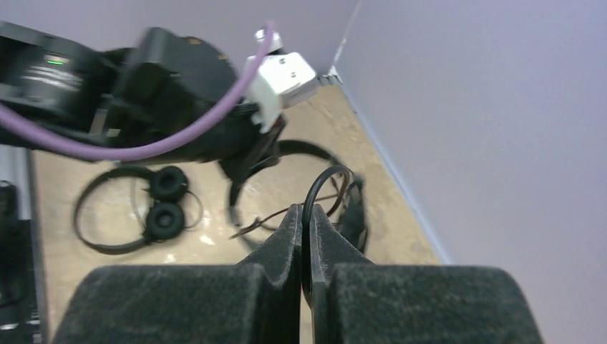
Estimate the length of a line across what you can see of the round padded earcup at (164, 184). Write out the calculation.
True size ≈ 7.0 cm
Opposite edges: (149, 184), (188, 184)
Size in pixels = 188 - 149 = 39 px
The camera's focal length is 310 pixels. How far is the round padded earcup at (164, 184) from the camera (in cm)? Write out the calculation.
Distance from the camera = focal length × true size / size in pixels = 310 × 7.0 / 39 = 55.6 cm
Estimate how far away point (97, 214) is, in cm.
55.4
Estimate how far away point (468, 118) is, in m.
0.58
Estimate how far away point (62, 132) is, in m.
0.21
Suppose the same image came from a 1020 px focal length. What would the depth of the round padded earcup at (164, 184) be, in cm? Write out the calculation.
Distance from the camera = focal length × true size / size in pixels = 1020 × 7.0 / 39 = 183.1 cm
